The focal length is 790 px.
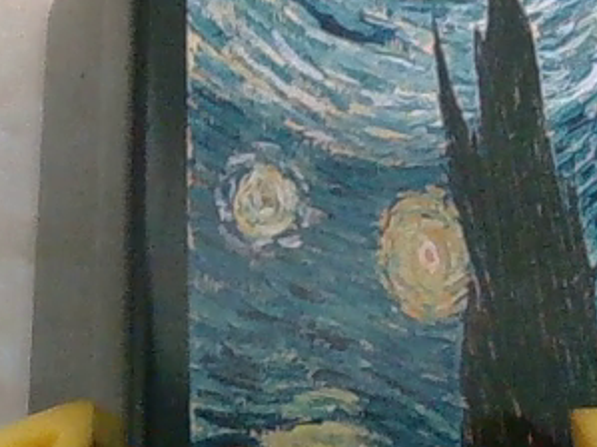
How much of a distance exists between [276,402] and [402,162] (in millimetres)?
32

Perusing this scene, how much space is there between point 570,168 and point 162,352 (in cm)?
6.1

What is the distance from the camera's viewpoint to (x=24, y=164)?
163mm

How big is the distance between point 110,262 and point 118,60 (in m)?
0.02

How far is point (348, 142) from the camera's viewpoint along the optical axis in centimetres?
9.1

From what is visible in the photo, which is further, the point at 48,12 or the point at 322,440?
the point at 48,12

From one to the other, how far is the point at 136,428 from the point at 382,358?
27 mm

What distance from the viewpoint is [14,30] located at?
0.17m

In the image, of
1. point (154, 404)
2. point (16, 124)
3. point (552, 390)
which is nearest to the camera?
point (154, 404)

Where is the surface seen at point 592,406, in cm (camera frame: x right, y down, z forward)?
(3.7, 2.3, 9.7)

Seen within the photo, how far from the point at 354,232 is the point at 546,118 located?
3.6 cm

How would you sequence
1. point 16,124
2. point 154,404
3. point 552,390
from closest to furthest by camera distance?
point 154,404 → point 552,390 → point 16,124

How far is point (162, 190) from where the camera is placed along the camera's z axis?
0.08 meters

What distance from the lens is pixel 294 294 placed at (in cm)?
8.4

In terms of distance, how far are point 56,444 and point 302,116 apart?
1.70 inches

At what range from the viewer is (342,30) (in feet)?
0.31

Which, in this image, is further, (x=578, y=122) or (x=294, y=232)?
(x=578, y=122)

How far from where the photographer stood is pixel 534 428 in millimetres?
93

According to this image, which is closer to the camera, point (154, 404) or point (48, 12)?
point (154, 404)

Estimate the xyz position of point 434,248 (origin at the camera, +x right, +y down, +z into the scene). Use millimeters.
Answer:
(16, 3, 92)

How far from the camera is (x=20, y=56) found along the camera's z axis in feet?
0.55

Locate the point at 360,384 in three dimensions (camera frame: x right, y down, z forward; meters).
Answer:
(0.007, 0.017, 0.084)

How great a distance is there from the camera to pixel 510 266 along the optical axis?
0.317 ft
